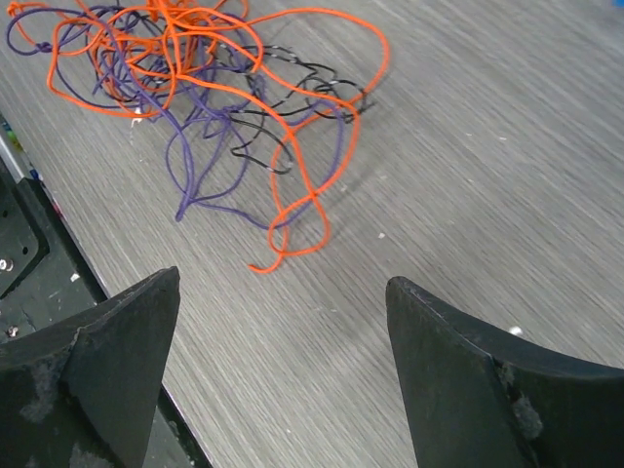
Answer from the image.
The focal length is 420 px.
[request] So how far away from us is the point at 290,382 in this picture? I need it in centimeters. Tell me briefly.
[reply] The point at 290,382 has a depth from the camera of 24.5 cm.
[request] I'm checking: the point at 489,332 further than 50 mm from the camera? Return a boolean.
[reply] True
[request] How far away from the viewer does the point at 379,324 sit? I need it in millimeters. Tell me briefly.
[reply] The depth of the point at 379,324 is 231 mm.
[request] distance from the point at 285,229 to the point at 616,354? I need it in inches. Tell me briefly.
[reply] The point at 616,354 lies at a distance from the point at 285,229 of about 6.8 in.
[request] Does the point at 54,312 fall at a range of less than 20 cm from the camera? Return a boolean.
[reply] False
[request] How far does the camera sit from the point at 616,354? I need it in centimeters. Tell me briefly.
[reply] Relative to the camera, the point at 616,354 sits at a depth of 19.6 cm.
